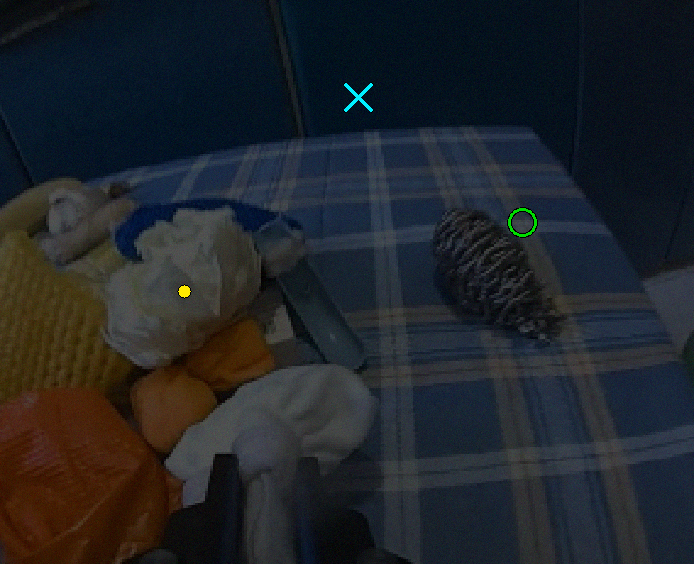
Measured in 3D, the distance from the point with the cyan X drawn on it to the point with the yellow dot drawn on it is 53.3 cm.
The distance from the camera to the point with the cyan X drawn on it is 62.5 cm.
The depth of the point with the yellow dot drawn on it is 16.3 cm.
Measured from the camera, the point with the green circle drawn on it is 28.6 cm away.
